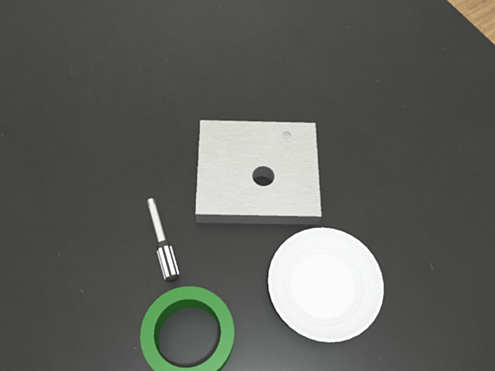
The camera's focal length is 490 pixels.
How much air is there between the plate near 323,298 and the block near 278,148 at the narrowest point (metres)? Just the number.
0.014
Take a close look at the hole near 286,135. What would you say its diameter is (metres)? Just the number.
0.012
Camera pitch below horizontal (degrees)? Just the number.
64
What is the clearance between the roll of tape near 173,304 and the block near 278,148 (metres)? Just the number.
0.099
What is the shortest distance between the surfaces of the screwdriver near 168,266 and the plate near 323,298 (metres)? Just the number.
0.114
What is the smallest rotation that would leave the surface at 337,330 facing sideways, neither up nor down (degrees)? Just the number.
52
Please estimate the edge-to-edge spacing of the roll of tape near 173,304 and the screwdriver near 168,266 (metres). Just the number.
0.021
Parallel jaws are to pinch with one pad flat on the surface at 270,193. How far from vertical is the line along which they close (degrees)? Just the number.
0
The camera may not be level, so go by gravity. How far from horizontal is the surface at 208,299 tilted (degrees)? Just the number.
0
